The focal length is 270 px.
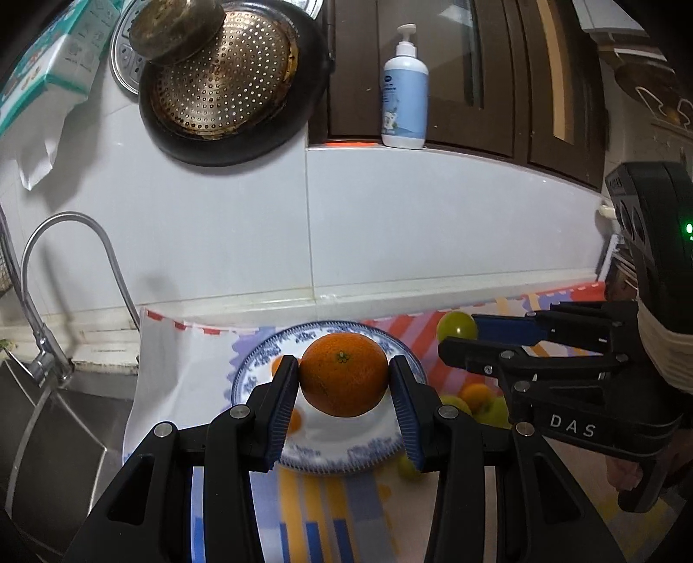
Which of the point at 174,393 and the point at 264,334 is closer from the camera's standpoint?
the point at 174,393

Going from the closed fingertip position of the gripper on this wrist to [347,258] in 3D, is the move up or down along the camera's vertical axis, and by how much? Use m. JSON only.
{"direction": "up", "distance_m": 0.083}

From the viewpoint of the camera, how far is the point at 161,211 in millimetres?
272

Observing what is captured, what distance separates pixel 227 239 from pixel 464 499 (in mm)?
341

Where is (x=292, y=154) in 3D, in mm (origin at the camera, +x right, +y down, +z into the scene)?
(-59, -160, 271)

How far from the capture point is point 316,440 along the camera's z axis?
8.95 inches

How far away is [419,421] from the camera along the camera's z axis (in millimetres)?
76

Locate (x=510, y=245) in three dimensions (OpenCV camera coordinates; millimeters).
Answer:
(285, -83, 383)

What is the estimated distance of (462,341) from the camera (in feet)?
0.44

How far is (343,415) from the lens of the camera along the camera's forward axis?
0.11 metres

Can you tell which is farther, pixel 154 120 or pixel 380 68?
pixel 380 68

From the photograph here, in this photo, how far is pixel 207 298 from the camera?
1.140ft

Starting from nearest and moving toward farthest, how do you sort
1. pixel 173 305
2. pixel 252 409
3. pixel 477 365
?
pixel 252 409 → pixel 477 365 → pixel 173 305

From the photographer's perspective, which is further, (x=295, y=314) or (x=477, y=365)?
(x=295, y=314)

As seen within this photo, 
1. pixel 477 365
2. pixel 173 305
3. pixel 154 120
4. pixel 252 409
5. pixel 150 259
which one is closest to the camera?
pixel 252 409

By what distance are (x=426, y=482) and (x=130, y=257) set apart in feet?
1.49

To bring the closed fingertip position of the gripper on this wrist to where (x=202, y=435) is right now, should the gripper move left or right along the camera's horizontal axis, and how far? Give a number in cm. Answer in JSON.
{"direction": "left", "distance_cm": 4.6}

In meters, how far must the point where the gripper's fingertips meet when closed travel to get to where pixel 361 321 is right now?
0.25

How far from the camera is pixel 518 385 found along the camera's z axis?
0.289 ft

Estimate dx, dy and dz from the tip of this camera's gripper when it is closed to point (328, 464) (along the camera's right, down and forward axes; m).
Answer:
(-0.013, 0.114, 0.068)

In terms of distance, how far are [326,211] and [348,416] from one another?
0.26 m

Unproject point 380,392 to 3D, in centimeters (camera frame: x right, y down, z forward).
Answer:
(1.6, 4.3, 11.2)

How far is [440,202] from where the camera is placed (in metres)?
0.33

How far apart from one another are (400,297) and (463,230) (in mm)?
138

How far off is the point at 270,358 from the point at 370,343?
0.23 m

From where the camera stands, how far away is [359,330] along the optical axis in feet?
1.18

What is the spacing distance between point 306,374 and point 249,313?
0.27m
